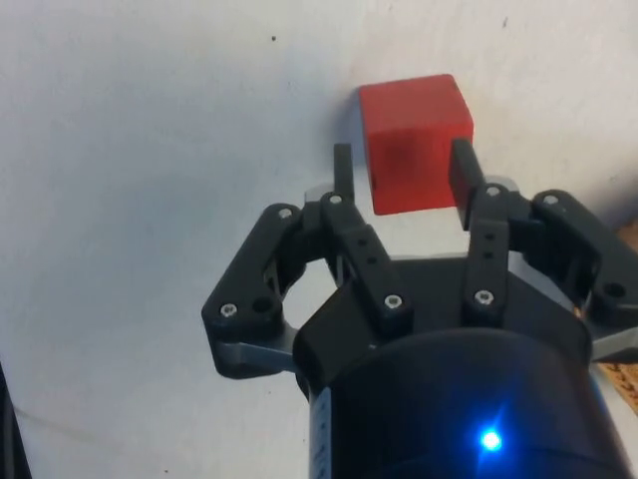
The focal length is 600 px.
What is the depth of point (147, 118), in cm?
33.0
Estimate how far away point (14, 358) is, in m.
0.451
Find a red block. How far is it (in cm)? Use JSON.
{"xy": [415, 140], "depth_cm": 27.7}
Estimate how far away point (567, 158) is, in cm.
35.3
